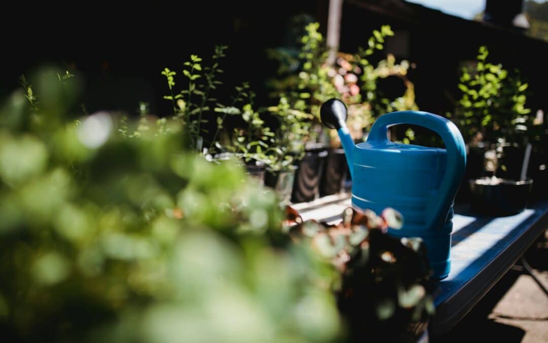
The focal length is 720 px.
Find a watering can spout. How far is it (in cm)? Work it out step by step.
Position in the image: (339, 123)
Endpoints: (329, 100), (353, 176)
Size in the image = sqrt((353 - 329)^2 + (176 - 100)^2) = 80 px
True size ≈ 16.8 cm
Distance = focal length * true size / size in the image = 720 * 16.8 / 80 = 151.2 cm
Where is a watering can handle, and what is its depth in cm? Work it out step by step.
Position in the image: (451, 149)
Endpoints: (406, 111), (453, 197)
Size in the image = sqrt((453 - 406)^2 + (197 - 111)^2) = 98 px
True size ≈ 17.9 cm
Distance = focal length * true size / size in the image = 720 * 17.9 / 98 = 131.5 cm
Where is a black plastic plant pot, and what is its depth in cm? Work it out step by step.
Position in the image: (499, 196)
Endpoints: (471, 197), (528, 194)
Size in the image = sqrt((528 - 471)^2 + (197 - 194)^2) = 57 px
True size ≈ 16.0 cm
Distance = focal length * true size / size in the image = 720 * 16.0 / 57 = 202.1 cm
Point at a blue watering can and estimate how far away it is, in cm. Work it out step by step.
Position in the image: (405, 176)
Endpoints: (335, 98), (450, 267)
Size in the image = sqrt((450 - 335)^2 + (267 - 98)^2) = 204 px
True size ≈ 38.0 cm
Distance = focal length * true size / size in the image = 720 * 38.0 / 204 = 134.1 cm
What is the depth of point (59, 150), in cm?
94.9
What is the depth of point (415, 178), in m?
1.330
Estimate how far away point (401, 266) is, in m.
1.109
